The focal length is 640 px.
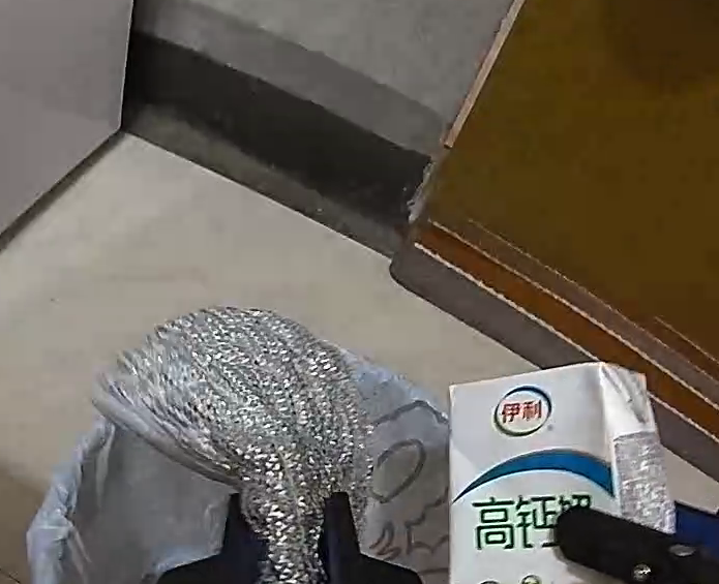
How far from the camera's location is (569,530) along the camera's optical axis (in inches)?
6.93

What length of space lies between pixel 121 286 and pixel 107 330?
6.5 centimetres

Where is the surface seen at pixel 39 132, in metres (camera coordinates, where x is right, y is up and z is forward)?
(-0.356, 0.190, 0.646)

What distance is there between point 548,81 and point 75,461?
0.611 meters

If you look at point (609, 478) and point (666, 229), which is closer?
point (609, 478)

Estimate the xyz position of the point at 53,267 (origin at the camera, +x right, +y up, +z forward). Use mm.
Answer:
(-355, 35, 685)

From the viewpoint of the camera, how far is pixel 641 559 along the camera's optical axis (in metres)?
0.153

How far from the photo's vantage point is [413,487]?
0.400 meters

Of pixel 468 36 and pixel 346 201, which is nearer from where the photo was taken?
pixel 468 36

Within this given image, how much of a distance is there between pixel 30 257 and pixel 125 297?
0.130m

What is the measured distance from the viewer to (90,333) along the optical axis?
64.7 centimetres

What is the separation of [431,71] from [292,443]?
28.07 inches

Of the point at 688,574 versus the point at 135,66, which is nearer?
the point at 688,574

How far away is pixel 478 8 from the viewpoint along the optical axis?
27.19 inches

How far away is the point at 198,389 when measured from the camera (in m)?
0.133

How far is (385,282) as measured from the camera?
847 millimetres

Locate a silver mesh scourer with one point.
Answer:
(265, 451)

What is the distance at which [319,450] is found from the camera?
13.2 centimetres
